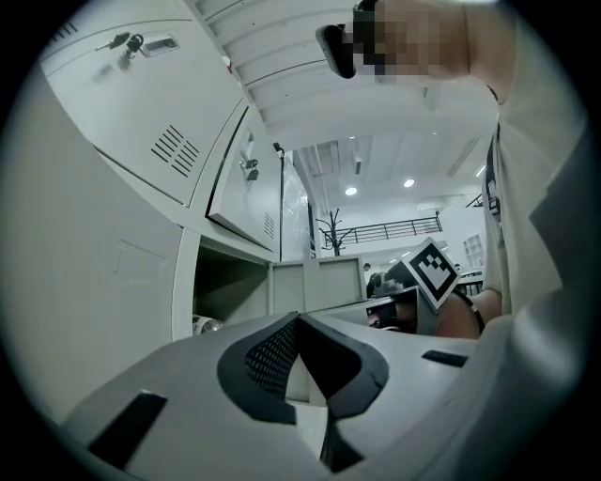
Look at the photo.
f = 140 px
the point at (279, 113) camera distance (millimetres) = 1122
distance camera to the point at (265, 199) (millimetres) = 391
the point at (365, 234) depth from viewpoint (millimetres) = 5850
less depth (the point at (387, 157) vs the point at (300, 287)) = point at (300, 287)
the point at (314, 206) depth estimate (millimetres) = 5791
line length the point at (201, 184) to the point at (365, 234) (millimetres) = 6397
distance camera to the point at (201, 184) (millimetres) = 192
